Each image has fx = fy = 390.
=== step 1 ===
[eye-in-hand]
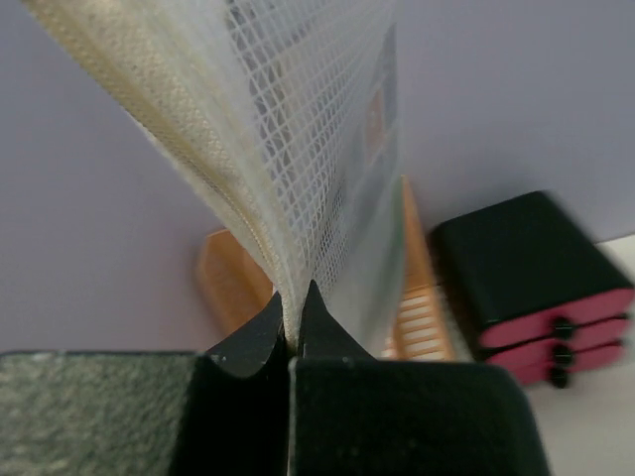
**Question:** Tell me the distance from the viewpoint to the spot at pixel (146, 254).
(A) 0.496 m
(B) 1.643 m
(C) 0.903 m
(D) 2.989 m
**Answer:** A

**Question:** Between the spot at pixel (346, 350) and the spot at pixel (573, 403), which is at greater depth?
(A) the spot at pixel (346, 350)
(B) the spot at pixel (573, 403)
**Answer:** B

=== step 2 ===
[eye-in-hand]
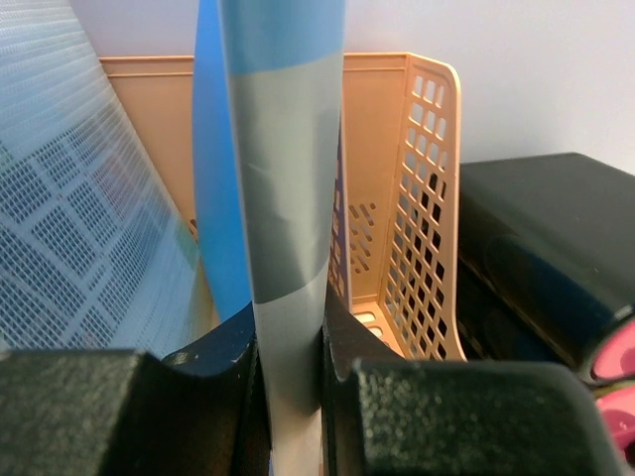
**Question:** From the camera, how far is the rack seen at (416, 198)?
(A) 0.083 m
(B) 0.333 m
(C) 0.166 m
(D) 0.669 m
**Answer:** B

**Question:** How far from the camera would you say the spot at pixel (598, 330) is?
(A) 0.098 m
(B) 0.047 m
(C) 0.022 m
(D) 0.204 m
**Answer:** D

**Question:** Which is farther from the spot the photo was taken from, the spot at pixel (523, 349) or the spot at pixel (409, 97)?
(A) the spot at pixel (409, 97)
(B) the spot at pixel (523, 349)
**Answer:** A

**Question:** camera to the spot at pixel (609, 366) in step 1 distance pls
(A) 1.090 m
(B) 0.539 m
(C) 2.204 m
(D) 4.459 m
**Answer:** B

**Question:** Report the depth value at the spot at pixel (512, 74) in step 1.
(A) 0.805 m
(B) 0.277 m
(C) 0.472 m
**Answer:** C

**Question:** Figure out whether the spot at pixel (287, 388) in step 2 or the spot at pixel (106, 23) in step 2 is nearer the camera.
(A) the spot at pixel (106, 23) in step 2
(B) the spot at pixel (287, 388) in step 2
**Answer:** B

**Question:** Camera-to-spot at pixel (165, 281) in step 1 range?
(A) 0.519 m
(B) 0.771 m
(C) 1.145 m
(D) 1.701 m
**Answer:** A

